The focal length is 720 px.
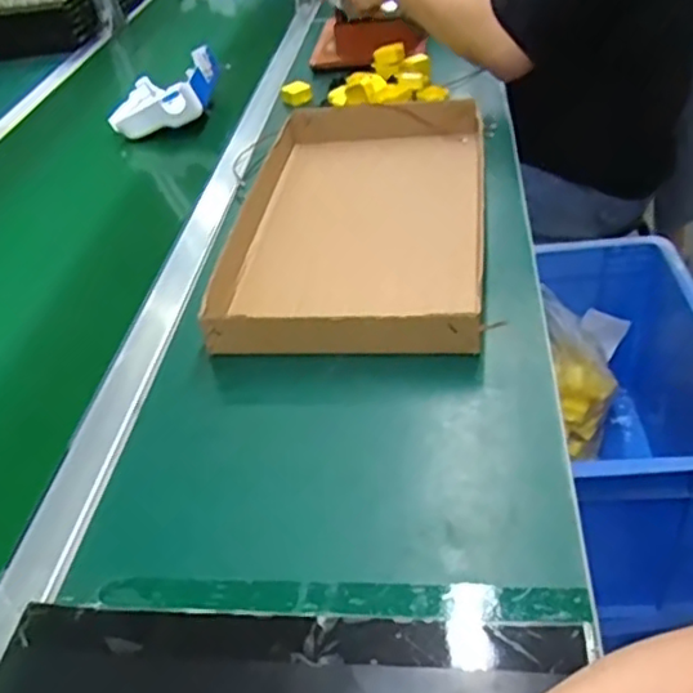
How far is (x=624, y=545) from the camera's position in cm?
80.9

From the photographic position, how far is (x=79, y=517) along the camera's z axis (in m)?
0.537

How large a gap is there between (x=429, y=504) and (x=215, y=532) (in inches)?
6.01

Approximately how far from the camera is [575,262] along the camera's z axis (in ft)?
3.364

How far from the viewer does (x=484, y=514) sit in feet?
1.609

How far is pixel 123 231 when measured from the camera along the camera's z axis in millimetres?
1117

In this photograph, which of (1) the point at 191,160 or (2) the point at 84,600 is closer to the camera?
(2) the point at 84,600

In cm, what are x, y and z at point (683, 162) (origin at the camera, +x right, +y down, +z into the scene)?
(71.1, -38.7, 151.6)

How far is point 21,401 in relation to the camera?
1071mm

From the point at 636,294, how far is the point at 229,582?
787mm

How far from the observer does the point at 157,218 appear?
3.701 ft

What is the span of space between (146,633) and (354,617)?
0.132m

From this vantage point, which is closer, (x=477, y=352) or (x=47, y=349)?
(x=477, y=352)

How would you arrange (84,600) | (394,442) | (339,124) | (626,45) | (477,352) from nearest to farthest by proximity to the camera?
(84,600), (394,442), (477,352), (339,124), (626,45)

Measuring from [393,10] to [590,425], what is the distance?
2.315 ft

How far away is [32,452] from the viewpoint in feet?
3.534

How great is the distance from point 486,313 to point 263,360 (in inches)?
7.91

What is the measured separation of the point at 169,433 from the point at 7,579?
15.9 cm

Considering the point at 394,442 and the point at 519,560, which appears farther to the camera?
the point at 394,442

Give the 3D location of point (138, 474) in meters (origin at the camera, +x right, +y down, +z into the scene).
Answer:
(-0.164, 0.101, 0.568)

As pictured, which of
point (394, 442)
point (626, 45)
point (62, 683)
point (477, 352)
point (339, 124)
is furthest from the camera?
point (626, 45)

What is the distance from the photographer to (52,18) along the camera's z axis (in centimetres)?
144.7

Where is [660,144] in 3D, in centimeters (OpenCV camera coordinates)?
(62.2, -40.0, 142.6)
